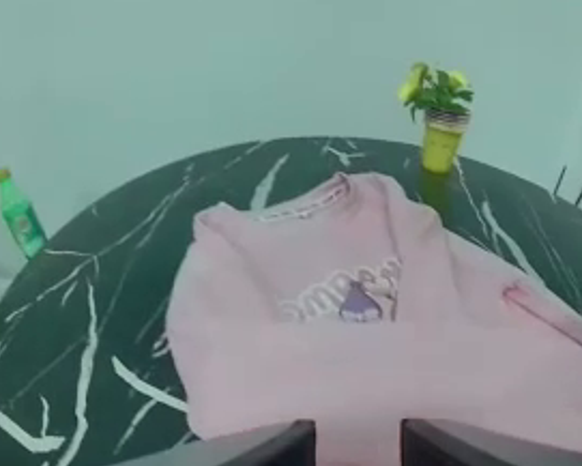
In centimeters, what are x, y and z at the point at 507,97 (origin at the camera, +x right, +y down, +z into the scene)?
(65.7, -44.4, 84.2)

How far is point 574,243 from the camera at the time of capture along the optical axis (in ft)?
1.101

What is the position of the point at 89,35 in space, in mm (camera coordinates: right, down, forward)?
(-489, -469, 677)

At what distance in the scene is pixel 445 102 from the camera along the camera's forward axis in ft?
1.420

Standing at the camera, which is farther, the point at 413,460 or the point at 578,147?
the point at 578,147

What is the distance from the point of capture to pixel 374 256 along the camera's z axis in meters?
0.310

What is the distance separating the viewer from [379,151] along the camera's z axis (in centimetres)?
56.9

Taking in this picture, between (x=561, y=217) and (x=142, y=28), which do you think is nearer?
(x=561, y=217)

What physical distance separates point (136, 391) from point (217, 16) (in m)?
0.783

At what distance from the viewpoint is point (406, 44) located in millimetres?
753

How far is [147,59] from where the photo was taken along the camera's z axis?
0.728 meters

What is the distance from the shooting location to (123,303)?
0.271m

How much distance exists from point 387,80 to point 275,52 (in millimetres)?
298

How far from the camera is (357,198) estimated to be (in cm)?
37.0

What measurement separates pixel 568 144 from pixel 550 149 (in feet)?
0.295

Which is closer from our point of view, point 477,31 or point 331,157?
point 331,157

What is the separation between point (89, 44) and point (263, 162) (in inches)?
23.13
